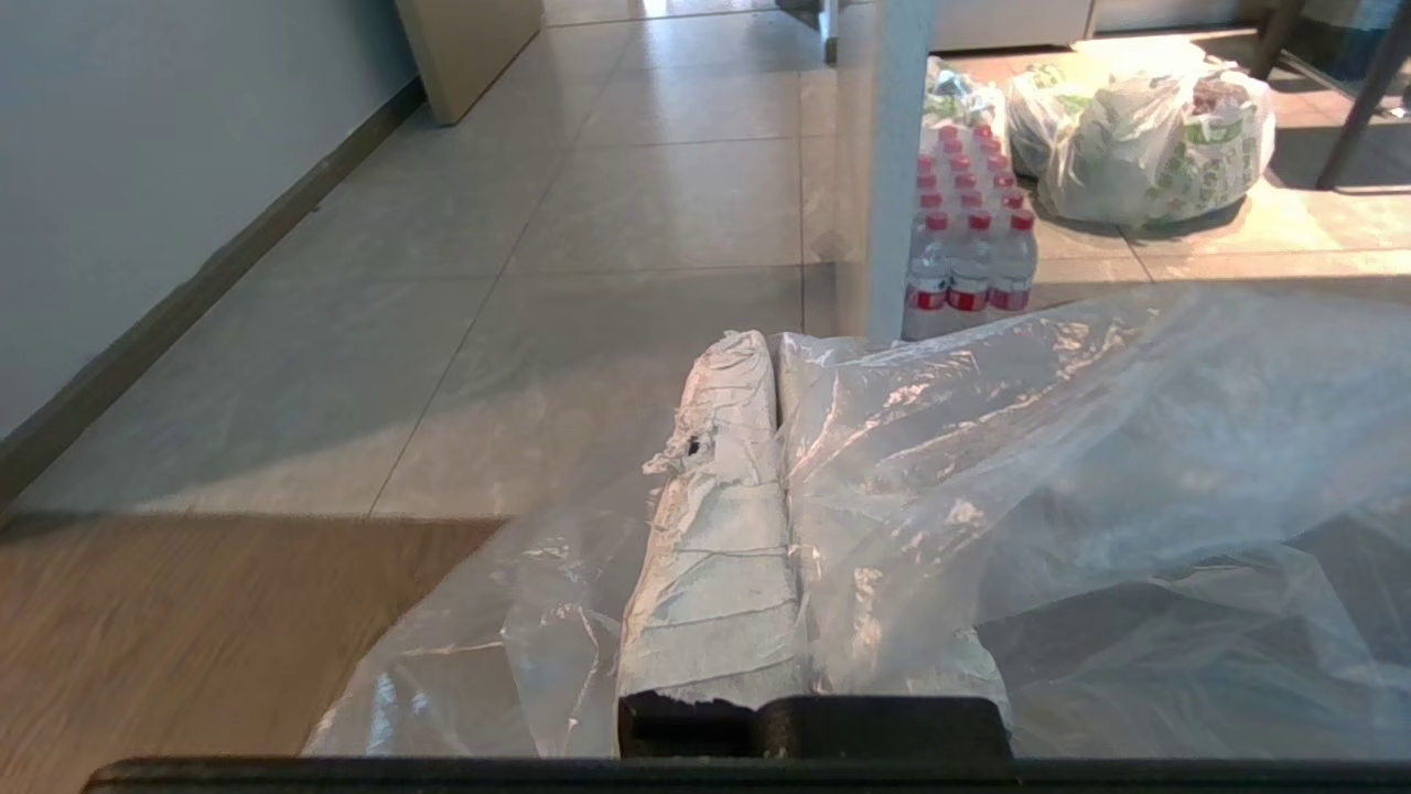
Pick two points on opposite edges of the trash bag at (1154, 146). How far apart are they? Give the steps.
Actual size ≈ 27.1 cm
Edges: (1145, 74), (1165, 221)
Size in pixels = √((1165 - 1145)² + (221 - 74)²) = 148 px
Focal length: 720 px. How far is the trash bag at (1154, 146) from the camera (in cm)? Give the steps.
Distance from the camera = focal length × actual size / size in pixels = 720 × 27.1 / 148 = 131.8 cm
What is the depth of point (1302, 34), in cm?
179.7
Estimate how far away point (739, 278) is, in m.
1.35
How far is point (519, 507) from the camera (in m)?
0.98
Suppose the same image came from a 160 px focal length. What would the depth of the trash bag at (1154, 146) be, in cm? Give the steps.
Distance from the camera = focal length × actual size / size in pixels = 160 × 27.1 / 148 = 29.3 cm
